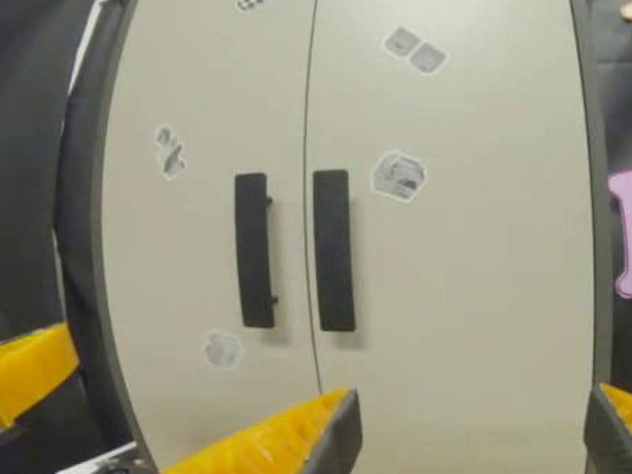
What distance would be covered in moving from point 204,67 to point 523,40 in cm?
30.5

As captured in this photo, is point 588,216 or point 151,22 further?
point 151,22

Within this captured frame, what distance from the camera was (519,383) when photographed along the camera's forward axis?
1.064 ft

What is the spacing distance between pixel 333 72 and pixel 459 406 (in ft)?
1.134

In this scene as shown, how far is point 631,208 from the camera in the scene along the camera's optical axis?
0.687 meters

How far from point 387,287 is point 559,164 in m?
0.180

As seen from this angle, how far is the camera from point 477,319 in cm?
33.3

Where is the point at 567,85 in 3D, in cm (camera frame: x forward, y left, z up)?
(30.1, -19.7, 14.4)

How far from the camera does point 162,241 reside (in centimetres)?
42.9

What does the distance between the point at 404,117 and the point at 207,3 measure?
0.276 metres

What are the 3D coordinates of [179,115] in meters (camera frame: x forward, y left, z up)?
(0.421, 0.145, 0.131)

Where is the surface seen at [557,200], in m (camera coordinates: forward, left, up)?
(0.308, -0.186, 0.033)

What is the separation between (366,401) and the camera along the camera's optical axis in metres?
0.369

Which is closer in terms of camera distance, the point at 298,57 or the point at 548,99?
the point at 548,99

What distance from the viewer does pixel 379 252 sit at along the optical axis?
35.8 cm

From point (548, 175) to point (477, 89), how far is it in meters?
0.100

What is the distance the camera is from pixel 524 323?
32.1cm

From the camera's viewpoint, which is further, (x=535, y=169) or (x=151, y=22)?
(x=151, y=22)

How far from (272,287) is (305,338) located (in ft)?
0.192

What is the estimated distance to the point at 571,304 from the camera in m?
0.306

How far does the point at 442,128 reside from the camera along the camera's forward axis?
13.30 inches
